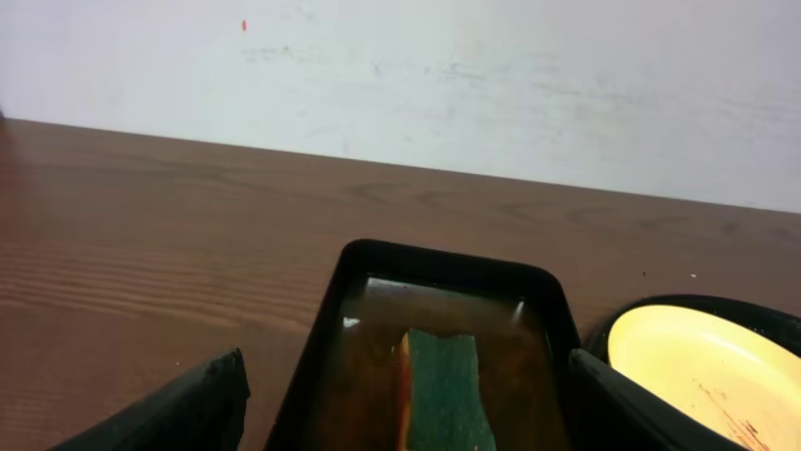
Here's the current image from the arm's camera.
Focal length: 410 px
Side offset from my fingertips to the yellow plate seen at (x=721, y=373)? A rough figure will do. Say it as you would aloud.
Right by twenty-five centimetres
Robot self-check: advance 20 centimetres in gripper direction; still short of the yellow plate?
No
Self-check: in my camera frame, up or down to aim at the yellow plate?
Down
